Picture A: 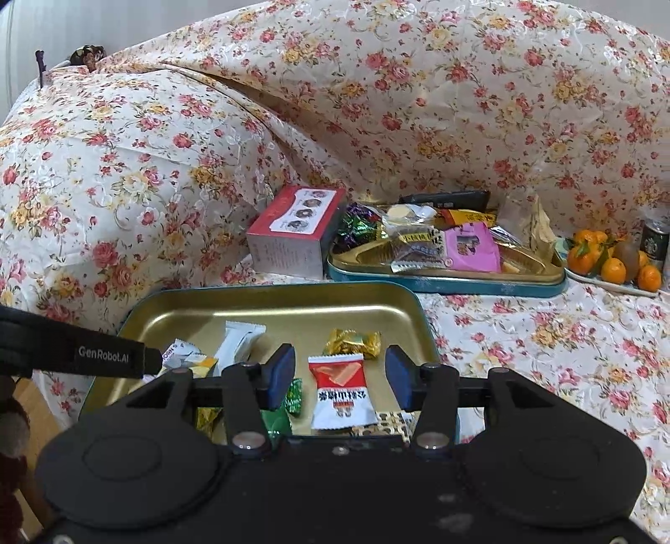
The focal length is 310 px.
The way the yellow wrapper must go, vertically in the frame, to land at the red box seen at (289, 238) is up.
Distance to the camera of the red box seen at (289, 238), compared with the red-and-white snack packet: farther.
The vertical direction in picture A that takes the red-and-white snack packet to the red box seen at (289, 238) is up.
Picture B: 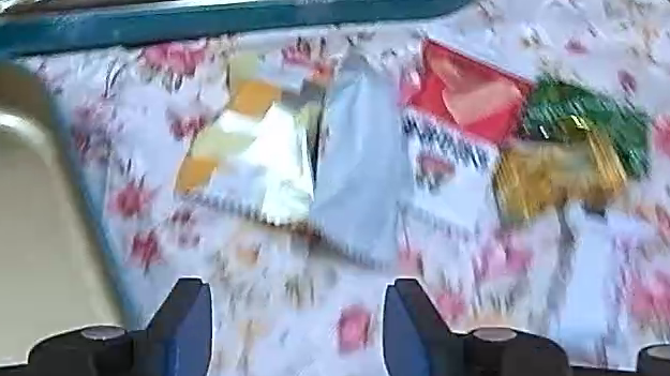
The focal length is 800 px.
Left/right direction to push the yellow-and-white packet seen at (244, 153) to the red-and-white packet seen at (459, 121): right.
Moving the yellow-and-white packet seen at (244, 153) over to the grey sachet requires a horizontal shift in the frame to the right.
